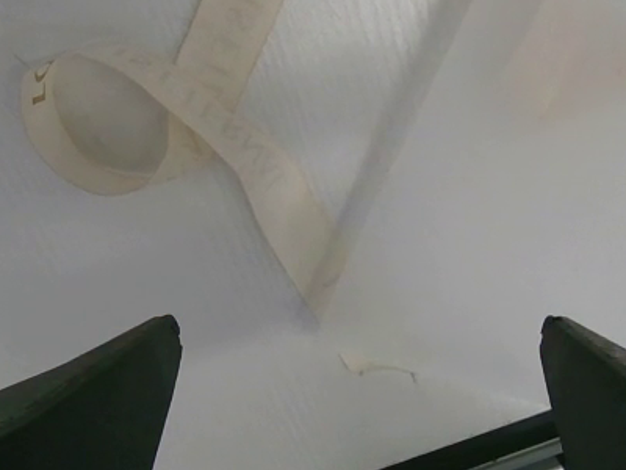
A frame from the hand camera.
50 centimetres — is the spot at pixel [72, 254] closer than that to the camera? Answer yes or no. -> Yes
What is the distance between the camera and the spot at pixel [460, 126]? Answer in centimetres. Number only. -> 23.7
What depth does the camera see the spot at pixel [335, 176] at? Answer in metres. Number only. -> 0.241
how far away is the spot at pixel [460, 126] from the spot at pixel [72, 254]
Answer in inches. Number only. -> 6.2
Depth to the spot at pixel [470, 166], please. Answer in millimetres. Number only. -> 243
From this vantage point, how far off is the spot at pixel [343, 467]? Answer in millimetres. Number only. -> 297
